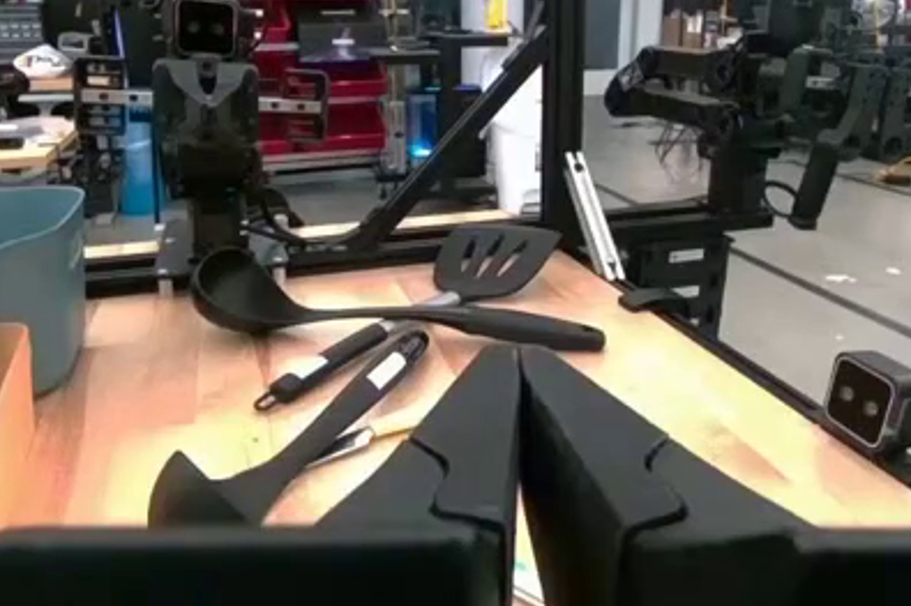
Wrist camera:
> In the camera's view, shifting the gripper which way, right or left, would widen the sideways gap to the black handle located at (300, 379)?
right
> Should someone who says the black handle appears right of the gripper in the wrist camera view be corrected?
yes
